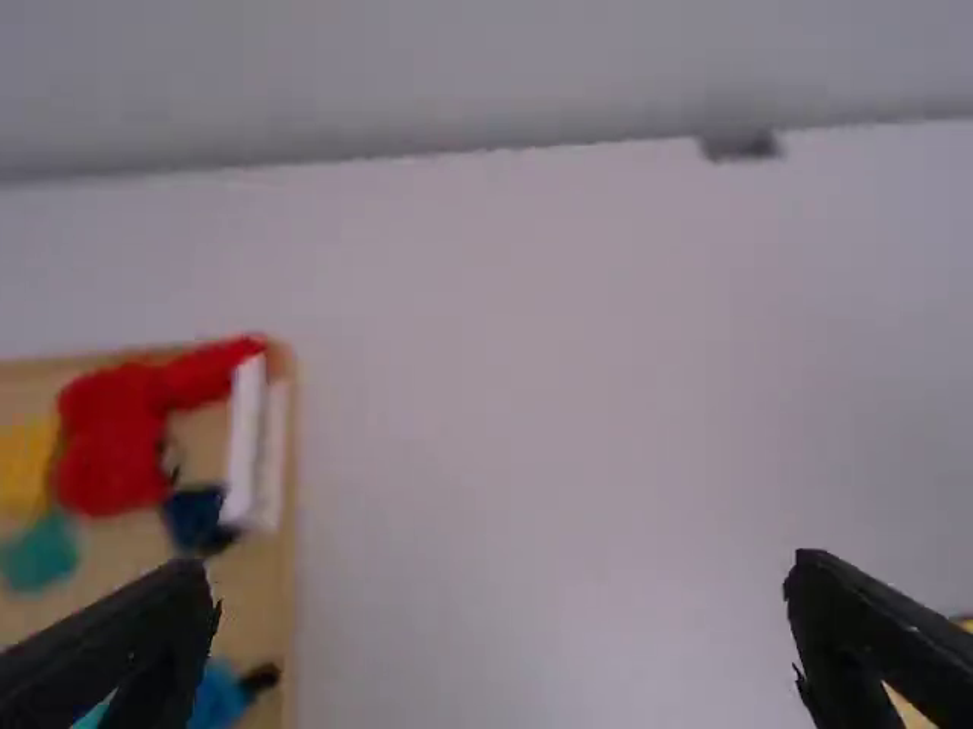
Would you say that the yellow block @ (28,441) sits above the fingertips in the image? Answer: Yep.
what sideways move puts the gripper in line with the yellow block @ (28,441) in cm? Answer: left 28.9
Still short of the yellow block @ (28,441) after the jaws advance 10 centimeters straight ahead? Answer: Yep.
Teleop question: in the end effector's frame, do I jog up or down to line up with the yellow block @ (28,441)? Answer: down
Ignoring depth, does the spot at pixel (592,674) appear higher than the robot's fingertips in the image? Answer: Nope.
